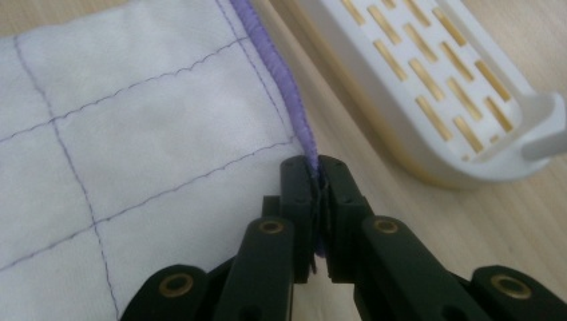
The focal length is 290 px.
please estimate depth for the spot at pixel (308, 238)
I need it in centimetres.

It's about 7.7 cm away.

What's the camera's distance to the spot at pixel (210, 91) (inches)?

Roughly 5.1 in.

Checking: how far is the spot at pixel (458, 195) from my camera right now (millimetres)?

That's 128 mm.

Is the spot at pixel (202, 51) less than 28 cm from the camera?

yes

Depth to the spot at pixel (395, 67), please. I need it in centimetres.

Maybe 12.5 cm.

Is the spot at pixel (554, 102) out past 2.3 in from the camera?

yes

